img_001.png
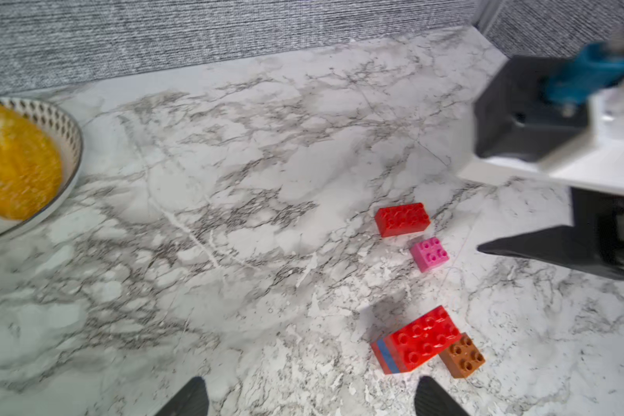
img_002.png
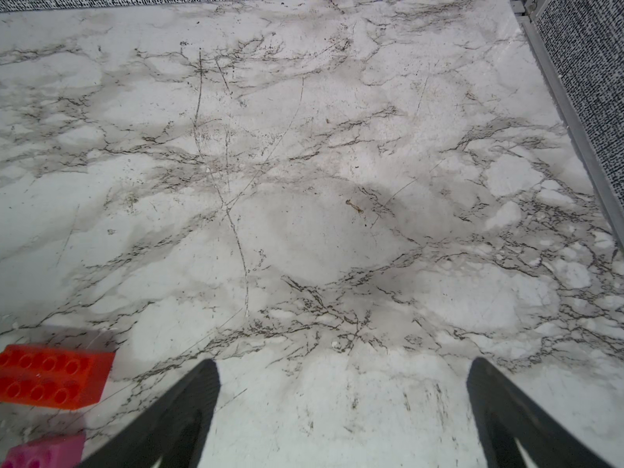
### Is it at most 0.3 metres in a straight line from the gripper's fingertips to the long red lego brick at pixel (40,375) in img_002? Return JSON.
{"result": true}

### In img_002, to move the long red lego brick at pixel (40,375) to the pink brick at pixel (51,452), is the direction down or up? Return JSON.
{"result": "down"}

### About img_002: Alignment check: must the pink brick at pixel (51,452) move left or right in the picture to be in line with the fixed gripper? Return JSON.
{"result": "right"}

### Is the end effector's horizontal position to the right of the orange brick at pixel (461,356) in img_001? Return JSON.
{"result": false}

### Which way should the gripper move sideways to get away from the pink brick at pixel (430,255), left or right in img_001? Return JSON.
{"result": "left"}

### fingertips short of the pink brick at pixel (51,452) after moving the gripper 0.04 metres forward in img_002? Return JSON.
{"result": false}

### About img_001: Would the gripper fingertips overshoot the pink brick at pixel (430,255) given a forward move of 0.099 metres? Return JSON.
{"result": false}

